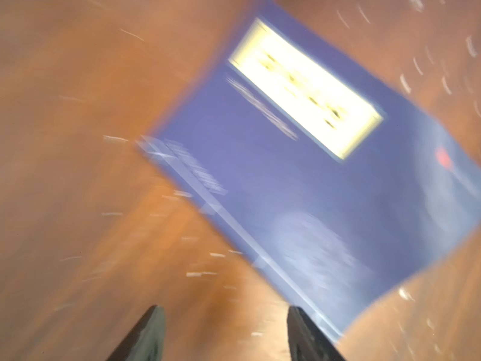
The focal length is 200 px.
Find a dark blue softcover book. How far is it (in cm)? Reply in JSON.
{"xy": [335, 183], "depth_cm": 15.4}
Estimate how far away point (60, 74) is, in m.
0.161
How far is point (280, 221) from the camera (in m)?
0.147
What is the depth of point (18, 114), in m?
0.155
